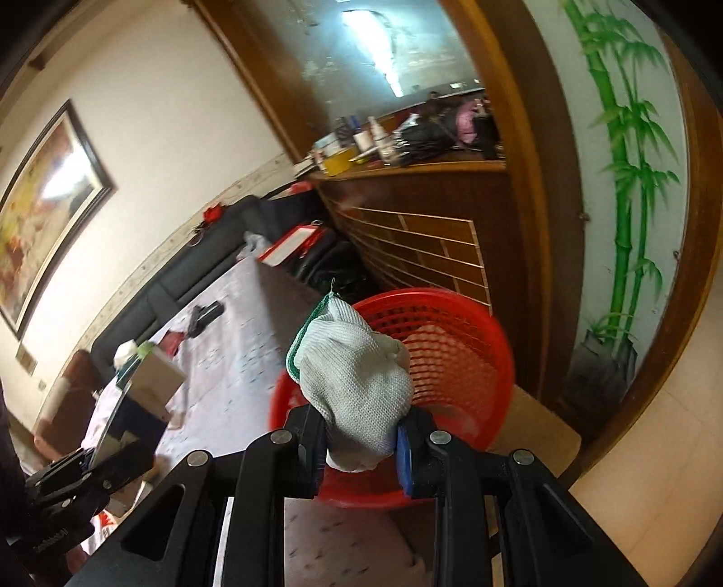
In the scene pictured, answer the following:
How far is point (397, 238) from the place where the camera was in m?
0.702

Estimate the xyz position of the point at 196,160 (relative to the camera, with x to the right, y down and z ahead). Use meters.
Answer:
(-1.056, -1.004, 1.406)

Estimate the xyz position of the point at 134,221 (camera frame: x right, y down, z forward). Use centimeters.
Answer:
(-152.6, -62.2, 138.4)

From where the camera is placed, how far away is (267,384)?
0.333 m

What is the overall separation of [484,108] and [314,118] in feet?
3.516

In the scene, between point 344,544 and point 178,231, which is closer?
point 344,544

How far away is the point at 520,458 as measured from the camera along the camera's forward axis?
0.065m

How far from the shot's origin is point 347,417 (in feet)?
0.308

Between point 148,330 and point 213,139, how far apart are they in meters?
1.340

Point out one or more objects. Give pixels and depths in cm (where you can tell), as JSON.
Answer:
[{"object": "white knitted glove", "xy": [356, 384], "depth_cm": 9.6}, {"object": "red plastic mesh basket", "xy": [452, 361]}]

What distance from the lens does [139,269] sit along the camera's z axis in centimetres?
152.1

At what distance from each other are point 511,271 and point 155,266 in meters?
2.053

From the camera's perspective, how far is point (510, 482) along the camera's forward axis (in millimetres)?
59

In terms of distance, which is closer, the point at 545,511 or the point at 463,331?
the point at 545,511

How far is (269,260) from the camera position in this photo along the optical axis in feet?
4.105

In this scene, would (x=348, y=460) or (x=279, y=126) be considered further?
(x=279, y=126)

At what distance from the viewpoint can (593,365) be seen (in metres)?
0.499

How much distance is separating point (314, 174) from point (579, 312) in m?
1.001
